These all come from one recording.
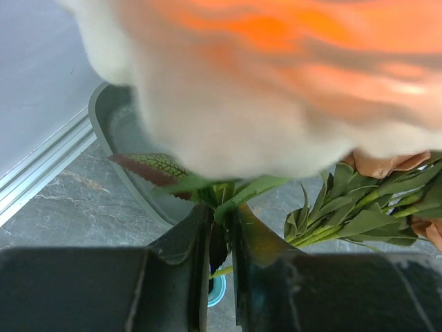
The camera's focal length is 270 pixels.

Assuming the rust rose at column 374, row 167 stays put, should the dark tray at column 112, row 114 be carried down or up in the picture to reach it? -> Down
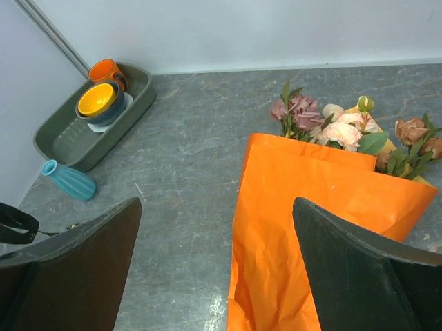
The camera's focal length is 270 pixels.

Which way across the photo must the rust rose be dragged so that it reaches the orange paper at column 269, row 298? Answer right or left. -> Left
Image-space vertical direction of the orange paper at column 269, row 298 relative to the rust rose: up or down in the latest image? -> Down
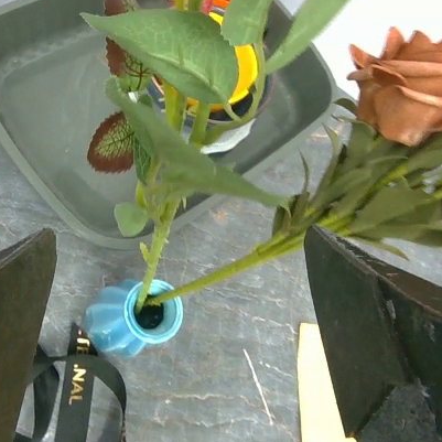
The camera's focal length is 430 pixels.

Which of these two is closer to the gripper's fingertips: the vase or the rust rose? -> The rust rose
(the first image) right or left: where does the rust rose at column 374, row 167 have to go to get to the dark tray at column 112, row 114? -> Left
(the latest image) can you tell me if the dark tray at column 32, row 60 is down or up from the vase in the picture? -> Up
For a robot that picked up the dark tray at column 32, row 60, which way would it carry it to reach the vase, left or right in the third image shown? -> Right
